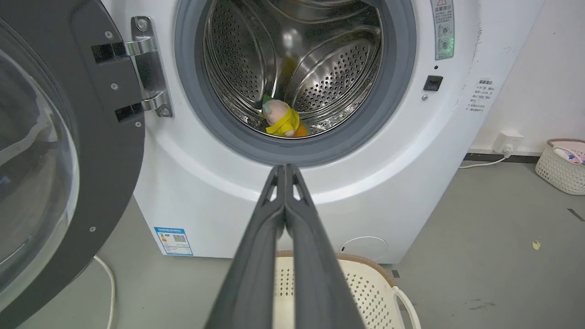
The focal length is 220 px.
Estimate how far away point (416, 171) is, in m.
0.40
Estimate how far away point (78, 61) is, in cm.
22.7
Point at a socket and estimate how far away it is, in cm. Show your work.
Position in the image: (510, 138)
Endpoints: (496, 137), (518, 148)
Size in the image = √((518 − 496)² + (148 − 137)²) = 25 px
Physical size ≈ 11.0 cm
Distance from the camera = focal length × physical size / size in the image = 220 × 11.0 / 25 = 96.8 cm
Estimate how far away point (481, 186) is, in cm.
87.9
